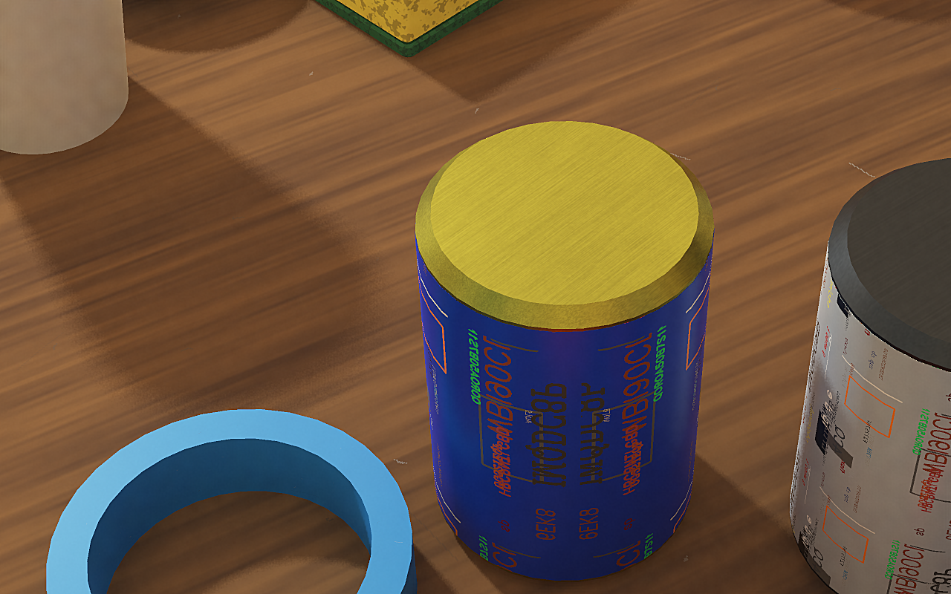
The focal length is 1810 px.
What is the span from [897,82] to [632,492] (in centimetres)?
24.0

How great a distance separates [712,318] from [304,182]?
0.490 feet

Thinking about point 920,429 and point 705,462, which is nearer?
point 920,429

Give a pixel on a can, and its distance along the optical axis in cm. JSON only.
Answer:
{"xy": [564, 345], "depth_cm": 42.8}

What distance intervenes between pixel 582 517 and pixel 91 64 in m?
0.25

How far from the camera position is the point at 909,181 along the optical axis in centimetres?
44.9

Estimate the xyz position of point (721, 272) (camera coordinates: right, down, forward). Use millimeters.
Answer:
(79, -8, 583)

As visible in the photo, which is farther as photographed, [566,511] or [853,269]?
[566,511]

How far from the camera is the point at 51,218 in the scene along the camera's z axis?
611mm

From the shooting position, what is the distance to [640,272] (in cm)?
43.0

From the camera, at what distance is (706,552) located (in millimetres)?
507

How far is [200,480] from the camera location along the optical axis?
1.705 feet

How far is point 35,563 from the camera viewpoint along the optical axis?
512mm

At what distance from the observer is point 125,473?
19.80 inches

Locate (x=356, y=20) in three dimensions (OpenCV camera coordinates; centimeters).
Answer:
(-4.4, -10.3, 67.5)

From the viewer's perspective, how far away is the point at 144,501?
51.1 centimetres

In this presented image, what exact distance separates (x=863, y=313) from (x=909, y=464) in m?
0.04

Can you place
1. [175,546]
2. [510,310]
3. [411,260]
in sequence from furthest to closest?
1. [411,260]
2. [175,546]
3. [510,310]
